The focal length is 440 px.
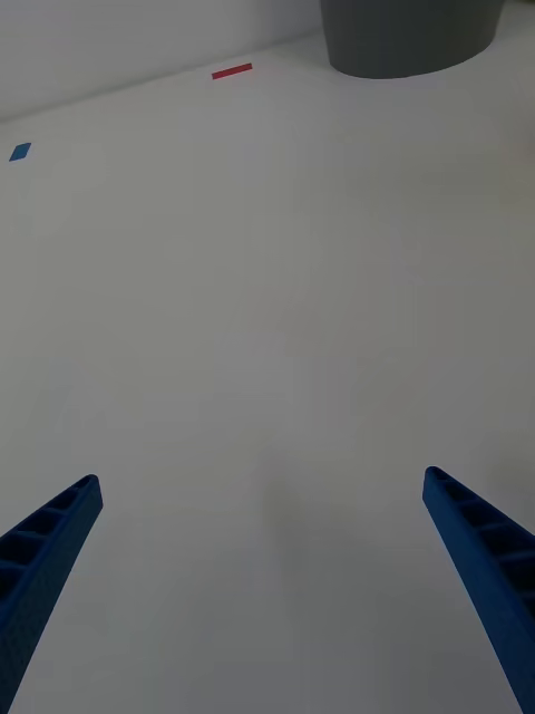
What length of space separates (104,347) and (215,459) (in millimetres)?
105

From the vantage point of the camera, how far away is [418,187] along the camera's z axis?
28.7 centimetres

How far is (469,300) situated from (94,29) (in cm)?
49.4

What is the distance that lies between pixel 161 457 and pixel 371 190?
0.725 ft

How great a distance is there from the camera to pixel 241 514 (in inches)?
7.08

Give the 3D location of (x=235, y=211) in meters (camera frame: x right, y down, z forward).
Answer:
(-0.022, -0.105, 0.312)

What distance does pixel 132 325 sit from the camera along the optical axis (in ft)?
0.856

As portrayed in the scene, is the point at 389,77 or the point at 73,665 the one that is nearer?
the point at 73,665

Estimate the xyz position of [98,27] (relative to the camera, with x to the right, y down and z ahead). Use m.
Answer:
(-0.179, -0.354, 0.463)

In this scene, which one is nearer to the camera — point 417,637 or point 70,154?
point 417,637

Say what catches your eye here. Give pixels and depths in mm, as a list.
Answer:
- gray bin [411,34]: 362 mm

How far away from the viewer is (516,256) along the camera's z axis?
0.235 m

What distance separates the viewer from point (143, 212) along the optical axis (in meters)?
0.335

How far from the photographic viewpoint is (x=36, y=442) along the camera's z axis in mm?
222

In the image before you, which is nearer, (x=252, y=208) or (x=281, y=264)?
(x=281, y=264)

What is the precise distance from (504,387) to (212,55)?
502mm

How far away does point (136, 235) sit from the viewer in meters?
0.318

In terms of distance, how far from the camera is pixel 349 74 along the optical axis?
41.4 cm
